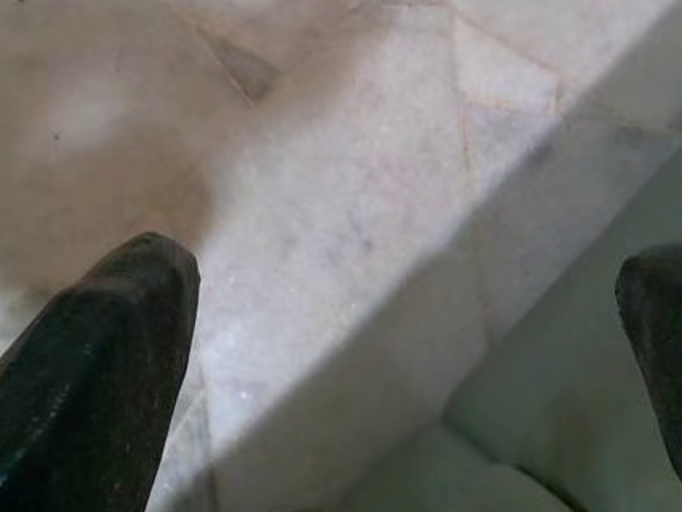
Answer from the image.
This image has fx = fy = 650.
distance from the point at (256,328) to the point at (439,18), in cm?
37.5 cm
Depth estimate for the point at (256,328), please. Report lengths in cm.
66.7 cm
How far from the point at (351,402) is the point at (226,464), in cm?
14.0 cm
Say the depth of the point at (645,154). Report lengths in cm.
75.6 cm
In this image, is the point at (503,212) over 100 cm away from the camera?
no
